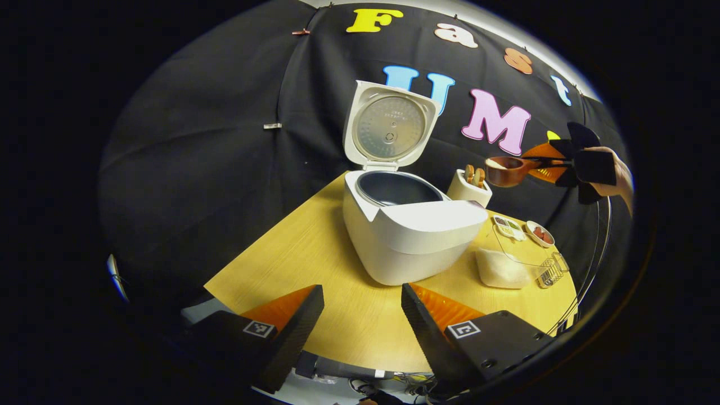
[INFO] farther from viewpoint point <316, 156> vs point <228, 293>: point <316, 156>
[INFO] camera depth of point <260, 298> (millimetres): 249
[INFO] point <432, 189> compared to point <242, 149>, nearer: point <432, 189>
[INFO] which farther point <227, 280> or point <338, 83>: point <338, 83>
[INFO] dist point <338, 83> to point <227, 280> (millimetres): 907
